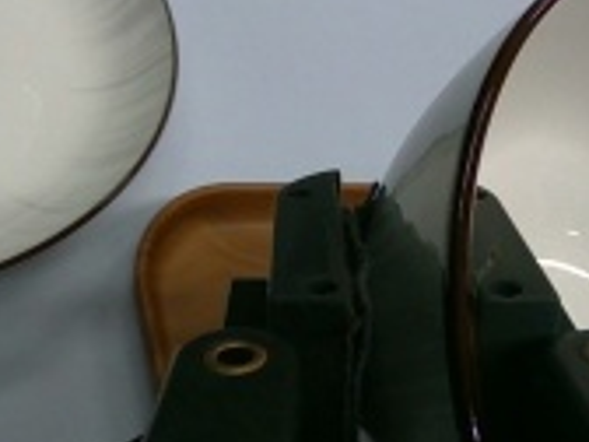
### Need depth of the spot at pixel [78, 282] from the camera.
20.7 centimeters, roughly.

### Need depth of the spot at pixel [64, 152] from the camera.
21.6 centimeters, roughly.

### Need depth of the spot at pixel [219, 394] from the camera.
6.7 centimeters, roughly.

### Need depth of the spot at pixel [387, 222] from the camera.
9.9 centimeters, roughly.

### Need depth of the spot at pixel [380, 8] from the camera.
33.6 centimeters, roughly.

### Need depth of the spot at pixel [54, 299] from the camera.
20.2 centimeters, roughly.

